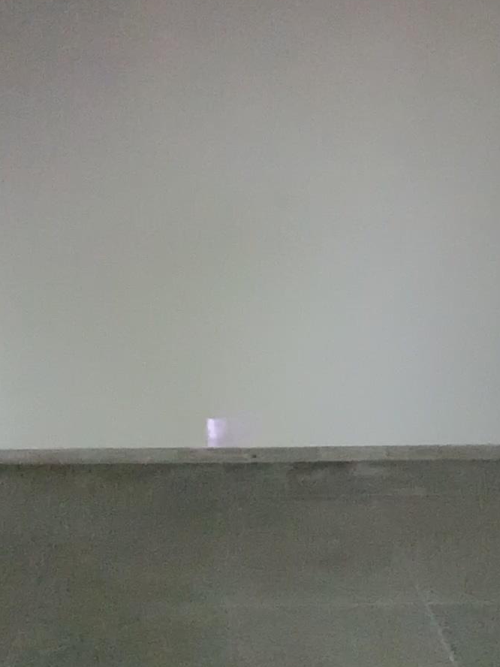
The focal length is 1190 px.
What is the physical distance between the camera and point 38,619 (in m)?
3.93

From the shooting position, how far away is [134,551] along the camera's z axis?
4.58m

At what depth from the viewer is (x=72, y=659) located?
361 cm

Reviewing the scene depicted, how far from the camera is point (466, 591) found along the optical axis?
4.17m
